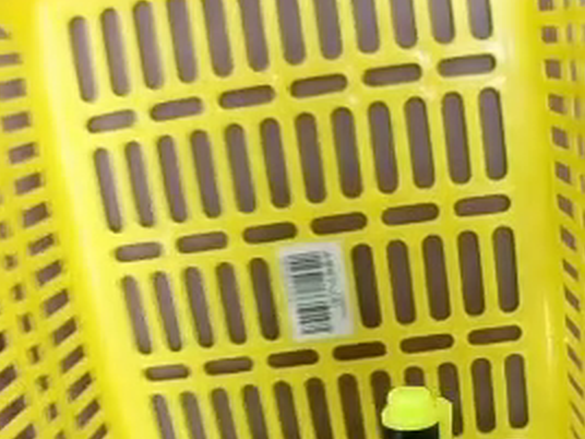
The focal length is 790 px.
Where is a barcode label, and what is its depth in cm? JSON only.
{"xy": [313, 267], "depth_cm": 30.7}
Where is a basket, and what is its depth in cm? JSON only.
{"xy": [147, 129], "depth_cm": 29.0}
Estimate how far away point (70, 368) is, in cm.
29.9
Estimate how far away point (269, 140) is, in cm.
29.1
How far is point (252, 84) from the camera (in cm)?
28.4
